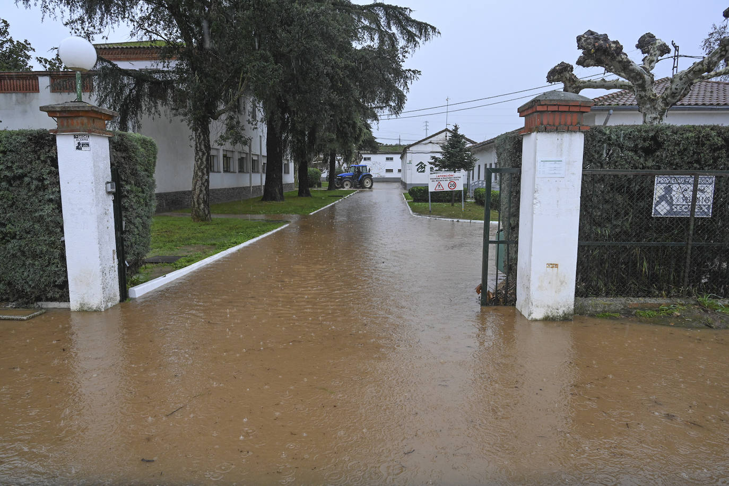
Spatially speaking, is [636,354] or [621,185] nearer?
[636,354]

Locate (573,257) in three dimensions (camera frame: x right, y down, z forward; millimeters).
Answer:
(2521, 176, 6094)

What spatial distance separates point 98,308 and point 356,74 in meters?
17.0

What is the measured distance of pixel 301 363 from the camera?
4676mm

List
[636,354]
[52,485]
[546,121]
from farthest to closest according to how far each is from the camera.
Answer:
[546,121] > [636,354] > [52,485]

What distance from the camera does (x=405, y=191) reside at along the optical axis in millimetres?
49062

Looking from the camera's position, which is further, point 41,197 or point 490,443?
point 41,197

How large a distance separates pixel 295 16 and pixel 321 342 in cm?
1262

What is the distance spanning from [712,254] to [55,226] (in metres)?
8.43

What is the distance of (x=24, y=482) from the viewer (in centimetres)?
291

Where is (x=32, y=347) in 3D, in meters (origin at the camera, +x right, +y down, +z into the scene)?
(-3.36, 1.05, 5.10)

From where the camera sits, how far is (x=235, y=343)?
5.23 m

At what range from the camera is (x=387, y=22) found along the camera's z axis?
26.4 m

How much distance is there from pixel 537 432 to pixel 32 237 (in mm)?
6236

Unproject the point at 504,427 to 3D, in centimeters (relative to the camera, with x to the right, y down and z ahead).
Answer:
(99, 130, 357)

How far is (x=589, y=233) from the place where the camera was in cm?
650

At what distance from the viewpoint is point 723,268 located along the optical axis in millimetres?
6590

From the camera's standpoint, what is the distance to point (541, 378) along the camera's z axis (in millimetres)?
4426

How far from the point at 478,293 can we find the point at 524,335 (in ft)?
6.20

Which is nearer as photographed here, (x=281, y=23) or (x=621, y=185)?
(x=621, y=185)

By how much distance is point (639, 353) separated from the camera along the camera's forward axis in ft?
16.6

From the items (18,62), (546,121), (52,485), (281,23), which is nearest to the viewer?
(52,485)

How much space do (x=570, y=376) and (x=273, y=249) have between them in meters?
8.09
